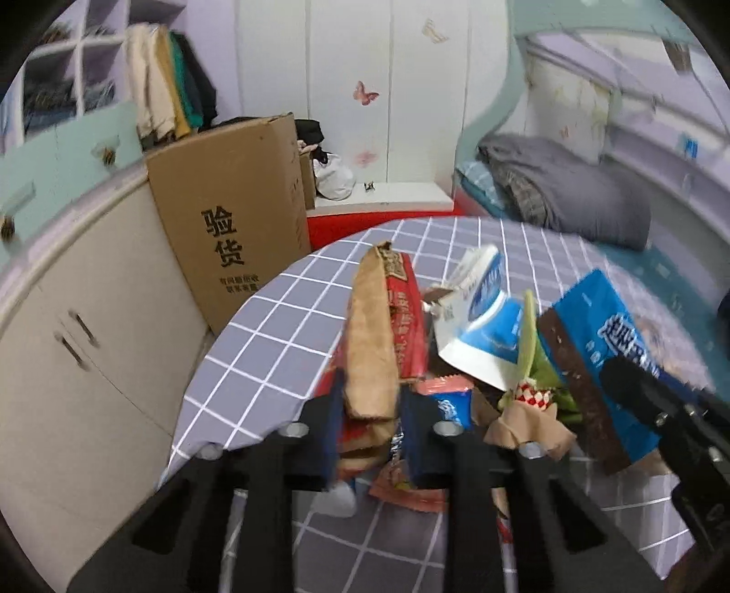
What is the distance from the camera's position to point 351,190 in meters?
1.296

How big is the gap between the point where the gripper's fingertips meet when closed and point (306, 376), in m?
0.076

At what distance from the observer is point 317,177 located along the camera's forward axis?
3.806 ft

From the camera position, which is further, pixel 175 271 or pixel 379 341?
pixel 175 271

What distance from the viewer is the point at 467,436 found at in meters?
0.072

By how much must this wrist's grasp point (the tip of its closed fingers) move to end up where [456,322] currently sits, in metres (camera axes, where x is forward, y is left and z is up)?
(0.051, -0.060, 0.023)

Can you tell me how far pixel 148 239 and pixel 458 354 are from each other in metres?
0.939

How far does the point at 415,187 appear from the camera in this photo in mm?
1360

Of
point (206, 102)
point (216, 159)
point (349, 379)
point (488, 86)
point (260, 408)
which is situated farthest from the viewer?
point (488, 86)

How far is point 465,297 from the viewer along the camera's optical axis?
181 millimetres

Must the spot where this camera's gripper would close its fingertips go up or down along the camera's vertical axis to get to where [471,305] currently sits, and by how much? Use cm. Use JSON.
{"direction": "up", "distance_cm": 3.4}

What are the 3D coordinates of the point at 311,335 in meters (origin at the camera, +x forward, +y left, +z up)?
(0.219, 0.044, -0.025)

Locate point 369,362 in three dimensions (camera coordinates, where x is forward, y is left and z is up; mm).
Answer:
(104, -1, -22)

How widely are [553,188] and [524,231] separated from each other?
766 mm

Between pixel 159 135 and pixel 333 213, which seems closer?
pixel 159 135

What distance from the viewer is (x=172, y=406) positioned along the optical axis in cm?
75.2

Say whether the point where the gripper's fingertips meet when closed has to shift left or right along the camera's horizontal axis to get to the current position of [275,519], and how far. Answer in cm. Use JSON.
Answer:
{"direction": "left", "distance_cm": 1.9}

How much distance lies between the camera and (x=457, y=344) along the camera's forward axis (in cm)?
18.4

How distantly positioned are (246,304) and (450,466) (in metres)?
0.233

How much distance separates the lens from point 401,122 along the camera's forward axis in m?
1.215

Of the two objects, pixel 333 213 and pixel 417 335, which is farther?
pixel 333 213

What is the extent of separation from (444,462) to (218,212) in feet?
2.903

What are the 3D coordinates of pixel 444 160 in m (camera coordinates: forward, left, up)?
(1.365, -0.426, 0.798)

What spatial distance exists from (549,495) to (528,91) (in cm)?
181.7

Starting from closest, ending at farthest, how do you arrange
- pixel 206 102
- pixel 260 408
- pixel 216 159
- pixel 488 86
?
pixel 260 408
pixel 216 159
pixel 206 102
pixel 488 86

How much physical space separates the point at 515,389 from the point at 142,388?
91.2 cm

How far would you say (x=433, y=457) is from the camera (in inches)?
2.69
